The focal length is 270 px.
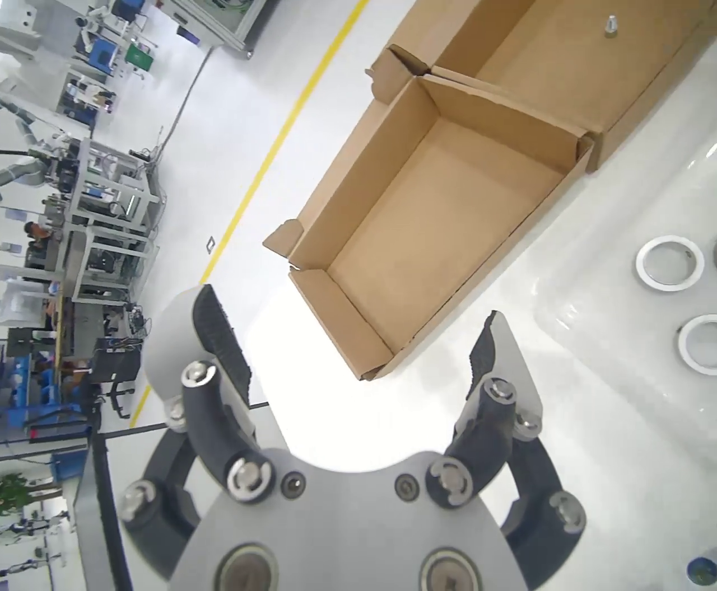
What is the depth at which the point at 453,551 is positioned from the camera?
0.161 ft

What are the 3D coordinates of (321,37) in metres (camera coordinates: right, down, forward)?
(-0.184, -1.714, 1.661)

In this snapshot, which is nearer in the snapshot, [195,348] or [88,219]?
[195,348]

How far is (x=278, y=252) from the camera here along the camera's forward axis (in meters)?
0.45

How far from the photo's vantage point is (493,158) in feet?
1.03

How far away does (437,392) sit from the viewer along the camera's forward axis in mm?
323

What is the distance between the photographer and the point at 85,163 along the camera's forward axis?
267.7cm

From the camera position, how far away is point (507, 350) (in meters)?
0.10

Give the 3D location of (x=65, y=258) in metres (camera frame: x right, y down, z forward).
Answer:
(-3.323, -0.473, 2.925)

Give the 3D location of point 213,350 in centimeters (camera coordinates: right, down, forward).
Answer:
(-4.6, 1.7, 8.9)

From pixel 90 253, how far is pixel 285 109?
122.76 inches

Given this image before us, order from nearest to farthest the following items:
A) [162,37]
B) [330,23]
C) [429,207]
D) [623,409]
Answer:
[623,409] → [429,207] → [330,23] → [162,37]

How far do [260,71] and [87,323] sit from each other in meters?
3.33

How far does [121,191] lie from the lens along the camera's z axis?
279.4 centimetres

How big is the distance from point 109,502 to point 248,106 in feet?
8.47

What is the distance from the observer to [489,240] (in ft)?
1.01

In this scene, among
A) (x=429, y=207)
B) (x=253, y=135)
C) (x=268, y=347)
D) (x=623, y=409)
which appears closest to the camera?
(x=623, y=409)

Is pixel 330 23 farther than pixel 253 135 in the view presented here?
No

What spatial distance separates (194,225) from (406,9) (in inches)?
89.79

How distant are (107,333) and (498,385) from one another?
4440 mm

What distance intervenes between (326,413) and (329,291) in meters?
0.19

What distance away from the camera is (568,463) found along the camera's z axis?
23.8 centimetres

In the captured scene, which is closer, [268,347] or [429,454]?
[429,454]
